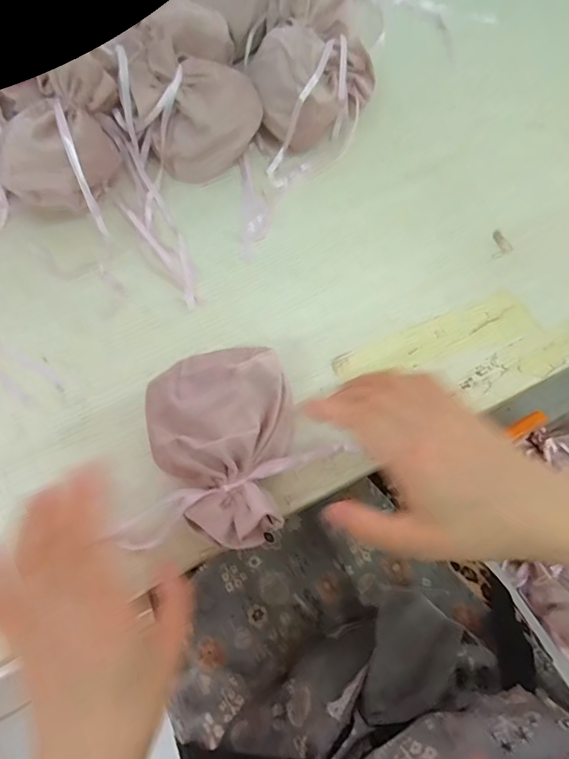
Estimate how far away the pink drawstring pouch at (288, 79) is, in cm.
46.3
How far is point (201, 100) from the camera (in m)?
0.399
